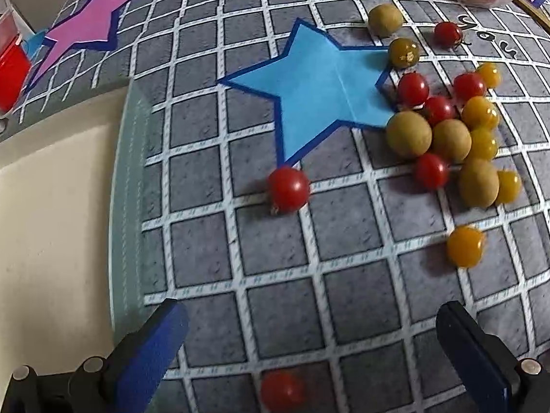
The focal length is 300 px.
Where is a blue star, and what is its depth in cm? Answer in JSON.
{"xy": [321, 88], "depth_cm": 18.0}
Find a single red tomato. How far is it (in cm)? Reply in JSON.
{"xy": [289, 188], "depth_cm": 14.2}
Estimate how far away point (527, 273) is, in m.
0.144
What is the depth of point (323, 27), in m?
0.199
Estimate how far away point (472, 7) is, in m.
0.217
